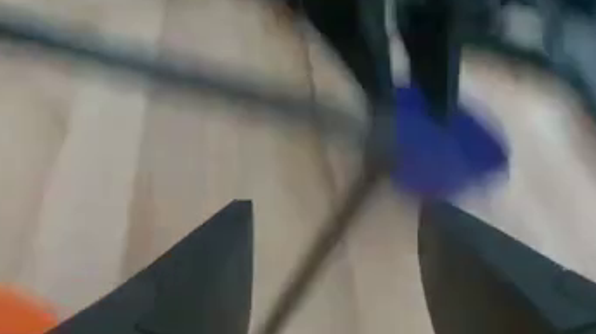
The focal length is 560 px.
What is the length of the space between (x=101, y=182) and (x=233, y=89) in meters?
0.15

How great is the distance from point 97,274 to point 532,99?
0.56 metres

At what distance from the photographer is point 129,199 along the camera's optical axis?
330 mm

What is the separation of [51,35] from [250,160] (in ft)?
0.57

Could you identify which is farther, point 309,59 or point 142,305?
point 309,59

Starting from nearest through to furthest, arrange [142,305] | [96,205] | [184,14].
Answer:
[142,305] → [96,205] → [184,14]

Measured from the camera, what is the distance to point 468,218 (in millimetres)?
96

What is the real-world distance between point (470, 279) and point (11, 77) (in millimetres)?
354

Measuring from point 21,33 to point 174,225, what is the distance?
0.19 m

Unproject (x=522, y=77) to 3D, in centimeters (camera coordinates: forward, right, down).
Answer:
(71.2, 28.7, -11.6)

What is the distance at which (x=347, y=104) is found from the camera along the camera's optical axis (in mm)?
500

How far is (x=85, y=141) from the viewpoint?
348mm

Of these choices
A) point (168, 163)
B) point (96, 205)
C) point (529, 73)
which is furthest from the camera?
point (529, 73)

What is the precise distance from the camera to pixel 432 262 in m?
0.10

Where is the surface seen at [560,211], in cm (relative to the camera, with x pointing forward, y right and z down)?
(51.9, 24.1, 4.0)

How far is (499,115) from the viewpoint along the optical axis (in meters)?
0.61

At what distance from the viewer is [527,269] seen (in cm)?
7.8

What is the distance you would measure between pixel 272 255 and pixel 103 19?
243 mm

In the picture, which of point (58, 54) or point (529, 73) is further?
point (529, 73)

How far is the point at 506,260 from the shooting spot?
8.0cm

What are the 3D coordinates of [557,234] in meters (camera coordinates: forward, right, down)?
(0.489, 0.223, 0.057)

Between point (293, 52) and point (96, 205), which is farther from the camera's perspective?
point (293, 52)

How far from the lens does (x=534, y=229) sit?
18.98 inches
